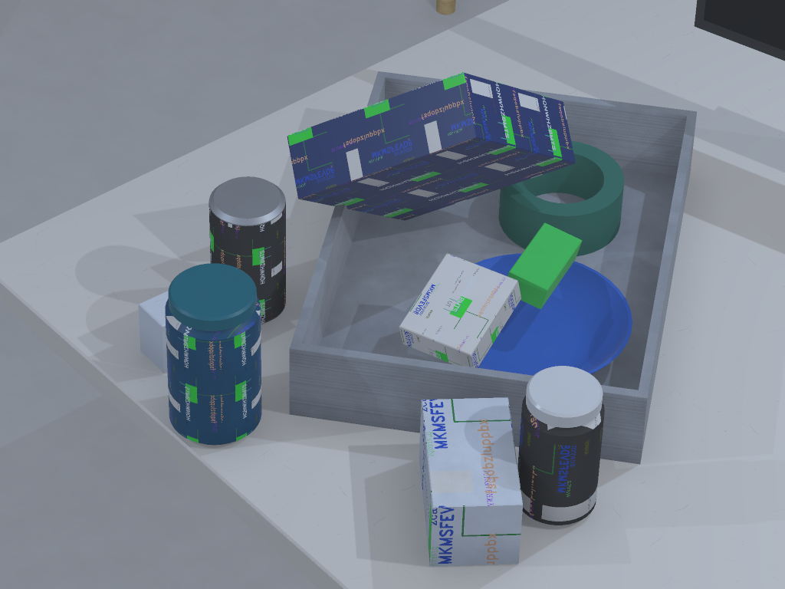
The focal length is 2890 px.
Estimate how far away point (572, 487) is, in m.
2.331
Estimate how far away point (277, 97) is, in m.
4.018
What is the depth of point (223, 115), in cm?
398.3
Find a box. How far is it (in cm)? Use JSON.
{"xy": [431, 148], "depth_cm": 244.3}
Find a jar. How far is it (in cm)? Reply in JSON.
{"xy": [560, 445], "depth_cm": 229.9}
